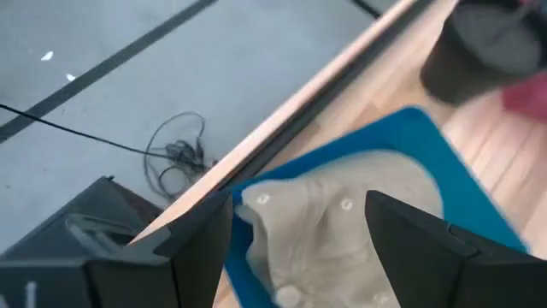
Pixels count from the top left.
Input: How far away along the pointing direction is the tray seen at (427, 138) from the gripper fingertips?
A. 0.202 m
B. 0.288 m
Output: A
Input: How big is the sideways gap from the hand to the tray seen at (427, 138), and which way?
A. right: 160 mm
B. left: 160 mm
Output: A
